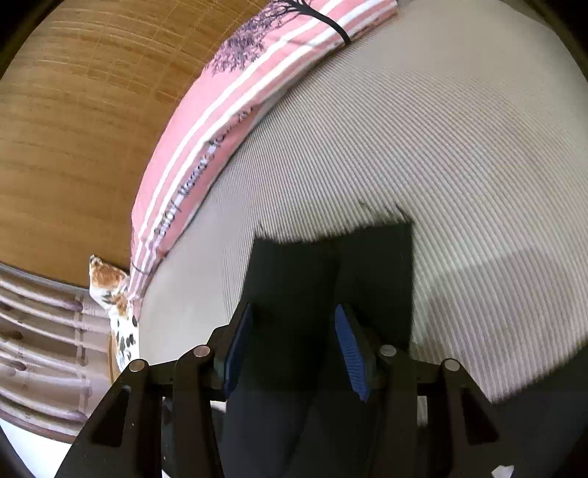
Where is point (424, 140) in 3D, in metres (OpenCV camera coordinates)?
(0.077, -0.064, 0.105)

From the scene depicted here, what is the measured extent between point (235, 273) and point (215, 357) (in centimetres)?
14.5

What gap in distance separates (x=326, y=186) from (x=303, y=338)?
0.335 feet

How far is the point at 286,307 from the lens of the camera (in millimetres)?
142

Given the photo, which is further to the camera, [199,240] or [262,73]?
[199,240]

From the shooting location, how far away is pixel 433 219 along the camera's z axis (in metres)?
0.098

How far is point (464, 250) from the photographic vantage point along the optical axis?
0.084 metres

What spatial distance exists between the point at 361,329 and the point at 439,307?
0.040 m

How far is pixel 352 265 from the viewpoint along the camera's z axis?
5.03 inches

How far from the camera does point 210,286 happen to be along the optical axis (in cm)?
25.3

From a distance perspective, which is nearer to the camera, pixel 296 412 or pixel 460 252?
pixel 460 252

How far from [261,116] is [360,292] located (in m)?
0.222

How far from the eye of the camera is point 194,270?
0.981 feet

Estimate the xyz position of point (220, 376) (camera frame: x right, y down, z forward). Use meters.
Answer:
(-0.026, 0.045, 0.070)

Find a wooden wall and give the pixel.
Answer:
[74, 129]

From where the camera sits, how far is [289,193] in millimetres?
182

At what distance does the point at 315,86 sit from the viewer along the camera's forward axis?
18.7 cm

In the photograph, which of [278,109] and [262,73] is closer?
[262,73]
